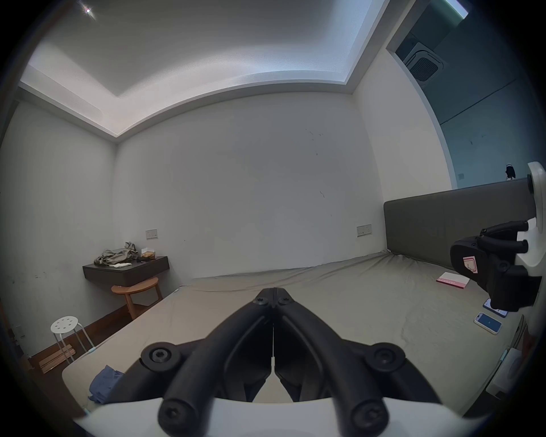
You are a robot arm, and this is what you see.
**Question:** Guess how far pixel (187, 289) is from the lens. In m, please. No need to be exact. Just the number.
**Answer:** 1.1

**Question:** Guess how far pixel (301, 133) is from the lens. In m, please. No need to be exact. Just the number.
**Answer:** 1.4

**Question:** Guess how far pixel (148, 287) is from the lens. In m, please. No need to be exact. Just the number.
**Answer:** 0.9

